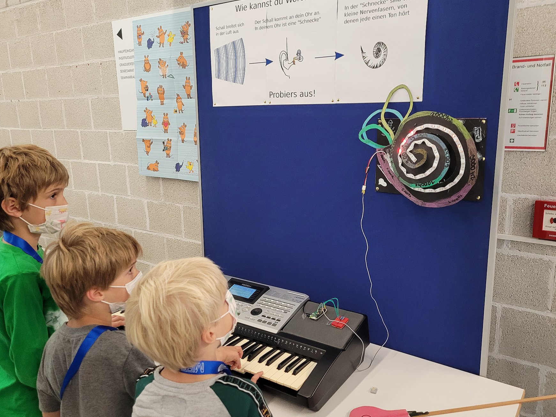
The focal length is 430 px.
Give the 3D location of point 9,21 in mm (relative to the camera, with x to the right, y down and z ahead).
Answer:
(-1742, -1216, 2777)

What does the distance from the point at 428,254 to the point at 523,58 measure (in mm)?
676

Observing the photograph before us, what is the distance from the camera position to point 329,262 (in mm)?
1478

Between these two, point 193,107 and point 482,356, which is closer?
point 482,356

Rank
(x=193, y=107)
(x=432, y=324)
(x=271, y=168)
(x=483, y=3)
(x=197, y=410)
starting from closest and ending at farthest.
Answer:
(x=197, y=410) → (x=483, y=3) → (x=432, y=324) → (x=271, y=168) → (x=193, y=107)

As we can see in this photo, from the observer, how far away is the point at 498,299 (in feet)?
4.93

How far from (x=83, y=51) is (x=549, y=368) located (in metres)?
2.67

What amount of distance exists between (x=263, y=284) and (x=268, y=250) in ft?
0.45

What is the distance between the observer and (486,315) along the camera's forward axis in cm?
120

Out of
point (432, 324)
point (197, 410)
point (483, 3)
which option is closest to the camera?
point (197, 410)

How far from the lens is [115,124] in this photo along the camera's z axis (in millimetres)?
2376

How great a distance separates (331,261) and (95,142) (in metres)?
1.72

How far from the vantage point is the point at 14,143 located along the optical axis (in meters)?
3.00

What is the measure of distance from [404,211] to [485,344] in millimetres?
440

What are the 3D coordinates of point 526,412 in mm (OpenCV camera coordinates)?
(895, 736, 1535)

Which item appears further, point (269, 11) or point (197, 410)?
point (269, 11)

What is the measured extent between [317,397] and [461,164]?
71 cm

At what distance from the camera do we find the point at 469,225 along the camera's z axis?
3.89ft

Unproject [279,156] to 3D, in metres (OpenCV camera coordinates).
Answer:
(0.00, -0.19, 1.53)

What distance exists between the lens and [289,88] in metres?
1.45

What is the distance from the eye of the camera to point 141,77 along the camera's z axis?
2178mm

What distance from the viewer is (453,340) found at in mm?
1272

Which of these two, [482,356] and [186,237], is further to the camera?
[186,237]
